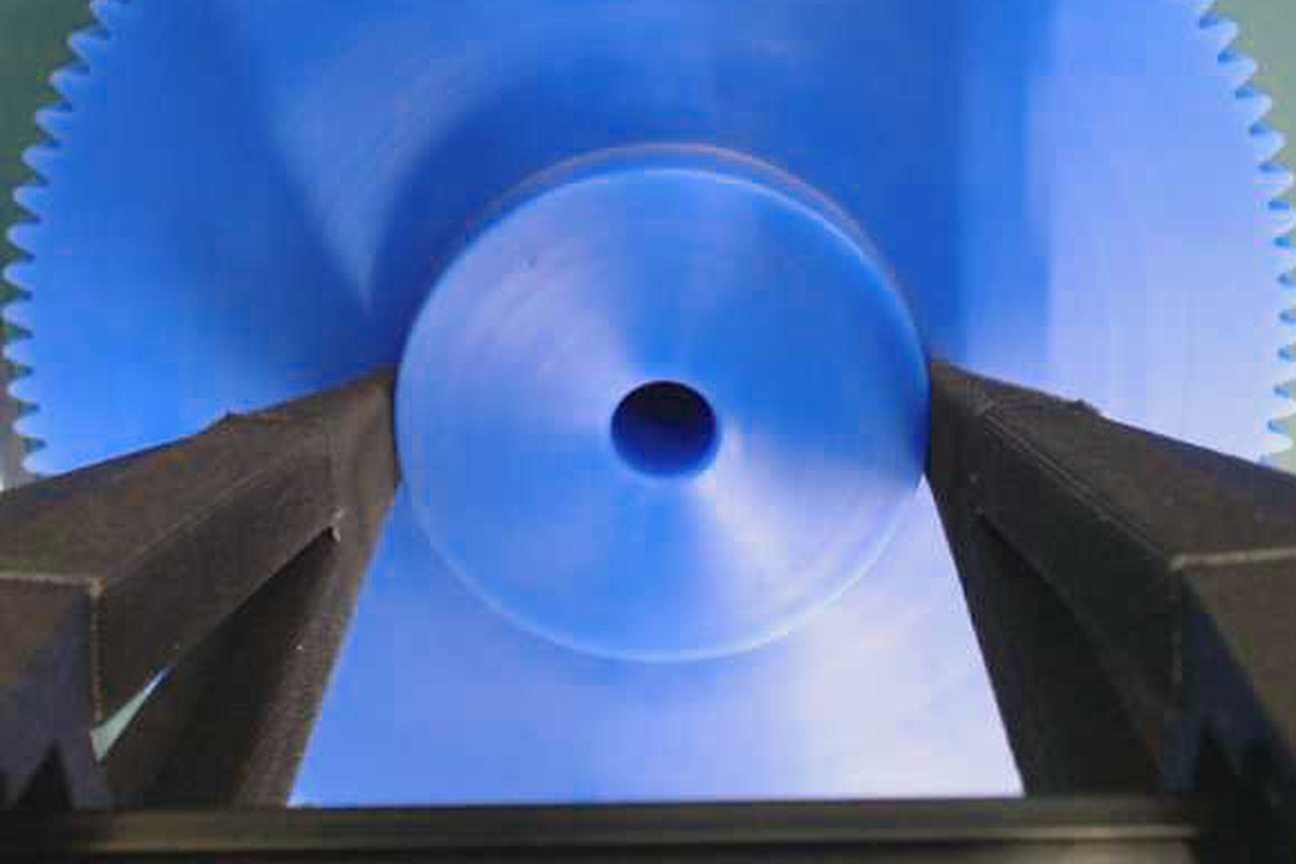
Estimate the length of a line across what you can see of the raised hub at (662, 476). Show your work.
Real size ≈ 6.2 cm
Endpoints: (662, 148), (662, 661)
Size in the image = 661 − 148 = 513 px
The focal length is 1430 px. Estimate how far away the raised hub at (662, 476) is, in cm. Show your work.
Distance from the camera = focal length × real size ÷ size in the image = 1430 × 6.2 ÷ 513 = 17.3 cm
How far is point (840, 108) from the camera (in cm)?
16.3
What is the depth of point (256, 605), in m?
0.14
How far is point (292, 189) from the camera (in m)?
0.16
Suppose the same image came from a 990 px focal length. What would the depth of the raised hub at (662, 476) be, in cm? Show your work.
Distance from the camera = focal length × real size ÷ size in the image = 990 × 6.2 ÷ 513 = 12.0 cm
